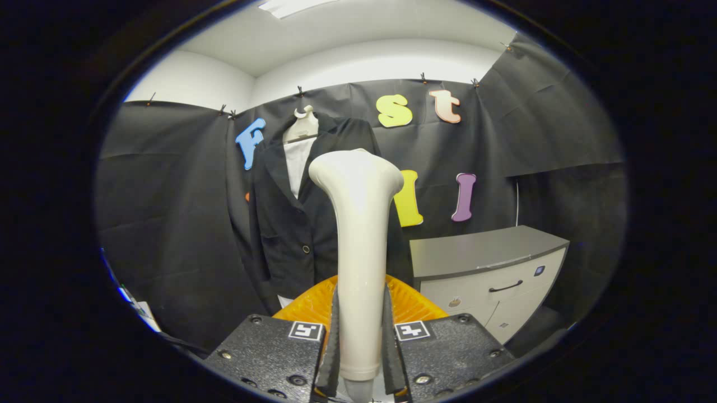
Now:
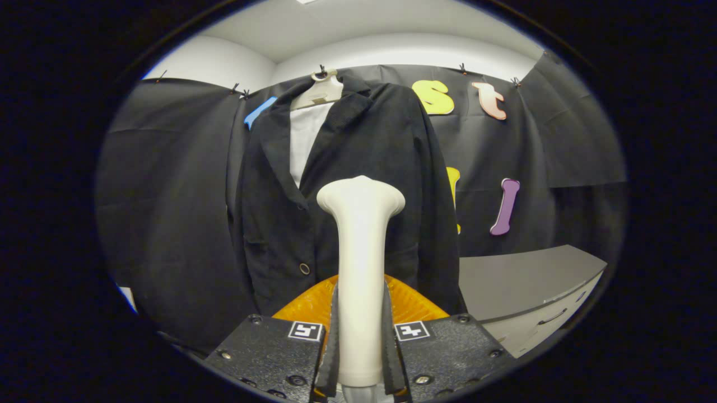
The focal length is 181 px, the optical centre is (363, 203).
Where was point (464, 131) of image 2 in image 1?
[421, 137]
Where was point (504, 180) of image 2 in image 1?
[459, 175]
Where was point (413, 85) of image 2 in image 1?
[377, 101]
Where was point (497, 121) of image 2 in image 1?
[452, 124]
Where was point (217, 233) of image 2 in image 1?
[225, 240]
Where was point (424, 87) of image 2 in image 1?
[387, 102]
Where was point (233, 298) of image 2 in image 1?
[243, 296]
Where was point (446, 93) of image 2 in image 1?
[405, 105]
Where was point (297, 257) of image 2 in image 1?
[301, 240]
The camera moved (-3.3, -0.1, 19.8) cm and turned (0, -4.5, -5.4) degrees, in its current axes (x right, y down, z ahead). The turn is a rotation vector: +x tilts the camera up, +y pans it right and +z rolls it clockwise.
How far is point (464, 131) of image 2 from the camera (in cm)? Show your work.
In image 1: (421, 137)
Lens distortion: too large to triangulate
Depth by eye: about 63.4 cm
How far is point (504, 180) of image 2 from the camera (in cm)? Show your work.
In image 1: (459, 175)
Lens distortion: too large to triangulate
Depth by eye: about 61.2 cm
